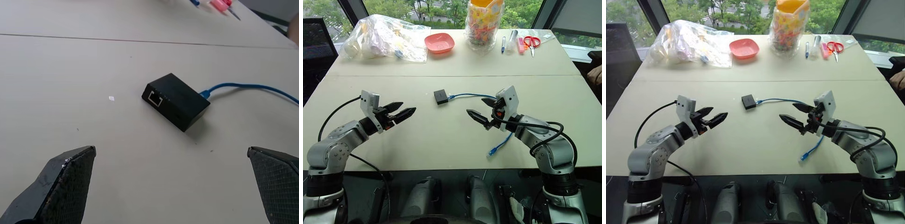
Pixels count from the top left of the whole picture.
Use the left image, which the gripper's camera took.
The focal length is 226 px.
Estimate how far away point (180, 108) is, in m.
0.212
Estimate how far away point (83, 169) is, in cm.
8.4
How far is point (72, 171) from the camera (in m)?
0.074
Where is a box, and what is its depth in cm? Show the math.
Position in the image: (175, 101)
Edges: (152, 81), (197, 117)
Apparent size = √((197 − 152)² + (117 − 81)²) = 58 px
Real size ≈ 5.7 cm
Depth = focal length × real size / apparent size = 226 × 5.7 / 58 = 22.2 cm
